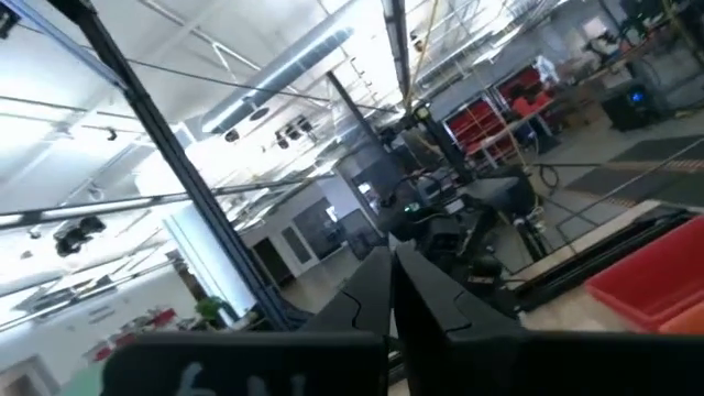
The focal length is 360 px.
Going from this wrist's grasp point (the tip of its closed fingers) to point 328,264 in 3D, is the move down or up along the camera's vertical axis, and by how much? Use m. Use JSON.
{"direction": "down", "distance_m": 0.803}

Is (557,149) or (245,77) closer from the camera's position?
(245,77)

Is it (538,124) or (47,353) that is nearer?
(47,353)

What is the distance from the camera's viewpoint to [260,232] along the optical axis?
457.5 centimetres

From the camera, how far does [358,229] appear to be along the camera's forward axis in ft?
15.001

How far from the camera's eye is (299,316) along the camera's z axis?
2.425 ft

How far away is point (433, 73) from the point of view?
4891mm

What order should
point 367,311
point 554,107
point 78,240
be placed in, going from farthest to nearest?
1. point 554,107
2. point 78,240
3. point 367,311

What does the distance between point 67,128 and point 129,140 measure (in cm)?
67.4

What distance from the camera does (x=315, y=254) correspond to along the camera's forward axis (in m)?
4.501

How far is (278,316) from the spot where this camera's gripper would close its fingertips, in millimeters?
651

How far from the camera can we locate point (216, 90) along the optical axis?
3.626m

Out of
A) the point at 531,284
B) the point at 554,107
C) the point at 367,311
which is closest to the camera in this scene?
the point at 367,311

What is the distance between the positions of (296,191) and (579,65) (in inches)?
155.24

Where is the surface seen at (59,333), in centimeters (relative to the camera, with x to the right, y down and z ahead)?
(-292.6, 132.9, 346.9)

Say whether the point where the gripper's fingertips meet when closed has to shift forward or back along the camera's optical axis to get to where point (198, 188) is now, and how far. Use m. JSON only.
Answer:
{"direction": "forward", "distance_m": 0.564}

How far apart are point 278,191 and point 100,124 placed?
6.826 ft

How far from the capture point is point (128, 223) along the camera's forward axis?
12.194ft

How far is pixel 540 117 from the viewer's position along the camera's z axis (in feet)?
15.233

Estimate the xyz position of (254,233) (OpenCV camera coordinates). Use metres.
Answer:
(-1.310, 0.445, 4.572)

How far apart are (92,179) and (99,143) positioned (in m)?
0.585

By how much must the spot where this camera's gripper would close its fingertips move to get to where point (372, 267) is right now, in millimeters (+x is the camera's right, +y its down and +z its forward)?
(-7, -2, -23)

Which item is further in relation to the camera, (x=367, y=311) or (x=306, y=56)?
(x=306, y=56)

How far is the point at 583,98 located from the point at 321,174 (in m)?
3.489

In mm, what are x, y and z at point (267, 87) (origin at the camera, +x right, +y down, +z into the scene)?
(-889, -1119, 3556)

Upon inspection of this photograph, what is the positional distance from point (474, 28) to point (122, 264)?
210.84 inches

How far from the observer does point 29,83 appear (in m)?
2.373
